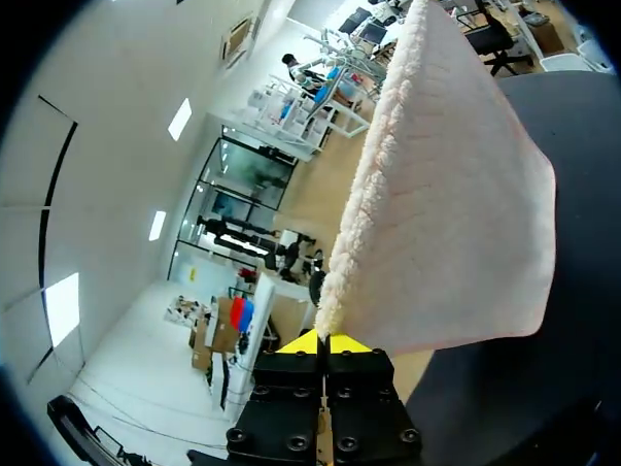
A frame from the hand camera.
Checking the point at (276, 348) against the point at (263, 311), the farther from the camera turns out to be the point at (276, 348).
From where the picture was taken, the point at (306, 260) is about 2.6 meters away.
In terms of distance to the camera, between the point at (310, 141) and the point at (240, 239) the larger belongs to the point at (310, 141).
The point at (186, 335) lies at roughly 2.6 meters from the camera.
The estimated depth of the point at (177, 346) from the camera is 2.2 meters.
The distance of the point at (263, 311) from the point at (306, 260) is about 1.2 meters.
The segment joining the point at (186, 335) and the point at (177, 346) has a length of 0.3 meters.
